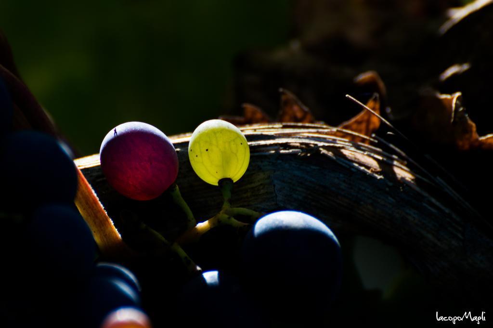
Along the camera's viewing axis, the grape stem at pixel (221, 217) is 4.1 in out.
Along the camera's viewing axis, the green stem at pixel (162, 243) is 4.1 in out.
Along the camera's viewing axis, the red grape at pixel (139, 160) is 4.1 in out.
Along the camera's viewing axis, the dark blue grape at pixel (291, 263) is 3.7 in out.
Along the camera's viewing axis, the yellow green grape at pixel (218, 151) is 4.2 in out.
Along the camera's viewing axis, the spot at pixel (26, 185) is 3.4 in out.
